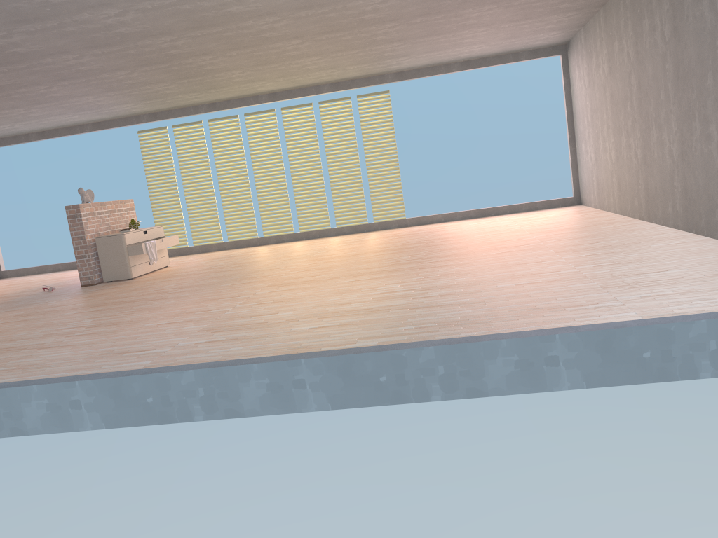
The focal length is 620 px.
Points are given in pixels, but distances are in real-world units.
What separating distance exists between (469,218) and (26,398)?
8110mm

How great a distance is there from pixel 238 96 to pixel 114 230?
120 inches

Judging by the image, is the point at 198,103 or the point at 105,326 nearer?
the point at 105,326

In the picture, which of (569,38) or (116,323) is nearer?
(116,323)

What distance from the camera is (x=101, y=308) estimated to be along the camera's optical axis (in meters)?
5.90

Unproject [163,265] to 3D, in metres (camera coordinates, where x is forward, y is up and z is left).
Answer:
(9.00, 0.06, 2.83)

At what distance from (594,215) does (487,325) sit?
5.33 m

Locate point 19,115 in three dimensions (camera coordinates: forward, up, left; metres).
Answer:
(9.01, 2.23, 4.92)

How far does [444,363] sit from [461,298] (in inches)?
61.2

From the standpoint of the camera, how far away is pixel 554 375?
2.51m

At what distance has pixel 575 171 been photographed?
9782 mm

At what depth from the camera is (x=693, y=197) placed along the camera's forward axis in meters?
5.30

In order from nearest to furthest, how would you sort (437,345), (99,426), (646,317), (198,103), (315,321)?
1. (437,345)
2. (99,426)
3. (646,317)
4. (315,321)
5. (198,103)

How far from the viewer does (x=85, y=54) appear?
20.4 ft

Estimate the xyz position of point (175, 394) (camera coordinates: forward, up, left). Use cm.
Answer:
(275, -55, 81)

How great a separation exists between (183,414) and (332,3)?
14.0 ft

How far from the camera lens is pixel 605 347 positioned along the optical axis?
247 centimetres

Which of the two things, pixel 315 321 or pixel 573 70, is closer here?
pixel 315 321

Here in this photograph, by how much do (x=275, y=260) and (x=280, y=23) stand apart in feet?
9.85

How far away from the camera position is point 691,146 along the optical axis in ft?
17.2

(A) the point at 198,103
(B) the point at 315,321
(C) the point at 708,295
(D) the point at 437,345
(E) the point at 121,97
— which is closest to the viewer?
(D) the point at 437,345

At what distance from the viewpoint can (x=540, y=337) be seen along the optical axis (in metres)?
2.49

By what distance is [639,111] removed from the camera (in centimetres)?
645
